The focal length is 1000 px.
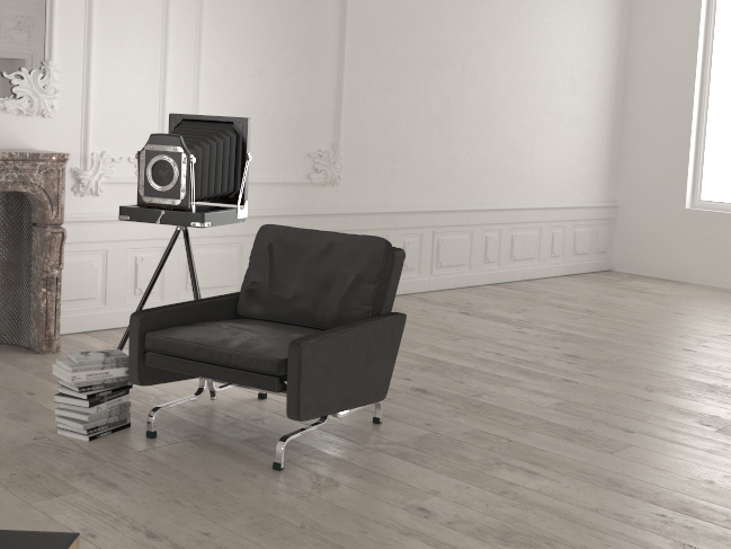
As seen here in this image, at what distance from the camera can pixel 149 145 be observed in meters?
5.28

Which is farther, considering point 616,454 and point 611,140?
point 611,140

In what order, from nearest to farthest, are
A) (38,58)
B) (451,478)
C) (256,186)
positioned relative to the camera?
(451,478) < (38,58) < (256,186)

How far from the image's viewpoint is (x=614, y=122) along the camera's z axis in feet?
37.3

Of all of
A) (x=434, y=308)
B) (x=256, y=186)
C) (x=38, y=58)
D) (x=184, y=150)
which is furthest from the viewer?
(x=434, y=308)

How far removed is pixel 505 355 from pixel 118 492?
341 cm

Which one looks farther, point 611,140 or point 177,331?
point 611,140

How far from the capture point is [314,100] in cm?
812

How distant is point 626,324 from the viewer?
8.29 metres

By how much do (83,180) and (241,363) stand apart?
290cm

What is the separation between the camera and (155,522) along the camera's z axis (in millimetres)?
3808

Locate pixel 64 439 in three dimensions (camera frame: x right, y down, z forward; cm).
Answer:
(-138, 75, 471)

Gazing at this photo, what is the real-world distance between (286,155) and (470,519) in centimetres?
460

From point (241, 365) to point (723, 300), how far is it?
6838 mm

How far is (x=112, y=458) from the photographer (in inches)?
176

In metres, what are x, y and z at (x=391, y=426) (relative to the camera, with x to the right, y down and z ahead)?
(0.13, 0.77, 5.12)

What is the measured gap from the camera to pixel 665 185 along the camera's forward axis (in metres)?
11.2

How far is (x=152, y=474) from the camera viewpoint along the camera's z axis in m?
4.31

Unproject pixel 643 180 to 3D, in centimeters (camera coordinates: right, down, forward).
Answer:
(322, -108, 1135)

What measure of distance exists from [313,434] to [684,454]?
182cm

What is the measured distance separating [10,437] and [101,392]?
444mm

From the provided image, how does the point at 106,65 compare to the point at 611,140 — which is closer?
the point at 106,65

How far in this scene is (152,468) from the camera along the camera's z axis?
4379 millimetres
